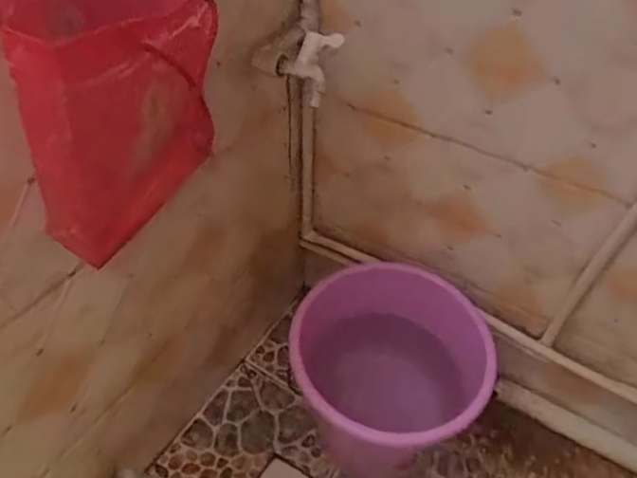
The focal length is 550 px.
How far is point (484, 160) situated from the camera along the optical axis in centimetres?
91.1

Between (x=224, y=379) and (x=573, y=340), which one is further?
(x=224, y=379)

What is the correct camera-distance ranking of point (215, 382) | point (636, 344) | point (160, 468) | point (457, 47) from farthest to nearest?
point (215, 382), point (160, 468), point (636, 344), point (457, 47)

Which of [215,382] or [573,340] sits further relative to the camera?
[215,382]

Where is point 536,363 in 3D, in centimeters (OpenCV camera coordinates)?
(46.8, 26.8, 119.4)

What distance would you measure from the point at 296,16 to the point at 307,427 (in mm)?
831

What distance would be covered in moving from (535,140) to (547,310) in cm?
37.3

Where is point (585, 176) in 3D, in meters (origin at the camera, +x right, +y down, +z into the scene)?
(0.398, -0.093, 0.828)

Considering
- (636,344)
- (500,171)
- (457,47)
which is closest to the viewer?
(457,47)

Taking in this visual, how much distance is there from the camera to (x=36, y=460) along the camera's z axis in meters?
0.769

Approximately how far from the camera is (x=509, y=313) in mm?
1102

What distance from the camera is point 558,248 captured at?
957 millimetres

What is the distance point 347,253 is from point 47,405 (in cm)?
67.3

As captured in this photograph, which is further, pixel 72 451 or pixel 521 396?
pixel 521 396

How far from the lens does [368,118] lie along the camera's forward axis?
3.190 feet

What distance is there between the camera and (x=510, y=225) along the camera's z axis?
0.978 metres

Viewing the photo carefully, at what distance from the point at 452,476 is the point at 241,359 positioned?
52.5cm

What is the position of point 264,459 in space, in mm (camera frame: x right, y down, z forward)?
(-110, 451, 1136)

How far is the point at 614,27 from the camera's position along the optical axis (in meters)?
0.690

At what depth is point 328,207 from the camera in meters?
1.161

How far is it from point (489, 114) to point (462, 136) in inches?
2.68

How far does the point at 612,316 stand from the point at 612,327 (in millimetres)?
29

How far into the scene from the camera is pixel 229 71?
0.863 meters
